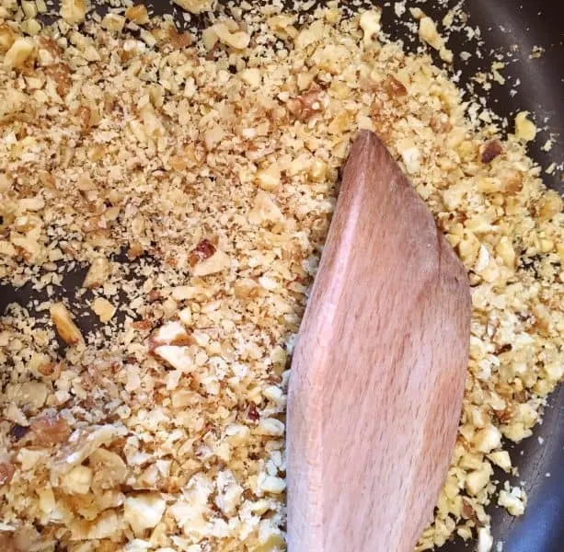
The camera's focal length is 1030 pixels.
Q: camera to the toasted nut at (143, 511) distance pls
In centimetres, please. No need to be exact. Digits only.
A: 31
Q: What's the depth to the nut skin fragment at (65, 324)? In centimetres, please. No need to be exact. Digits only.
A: 33
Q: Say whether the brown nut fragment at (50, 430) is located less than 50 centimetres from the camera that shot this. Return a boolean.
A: true
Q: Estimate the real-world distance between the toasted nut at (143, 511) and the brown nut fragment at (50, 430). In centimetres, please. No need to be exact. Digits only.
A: 4
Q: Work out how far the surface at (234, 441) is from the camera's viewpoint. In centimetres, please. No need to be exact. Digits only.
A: 32
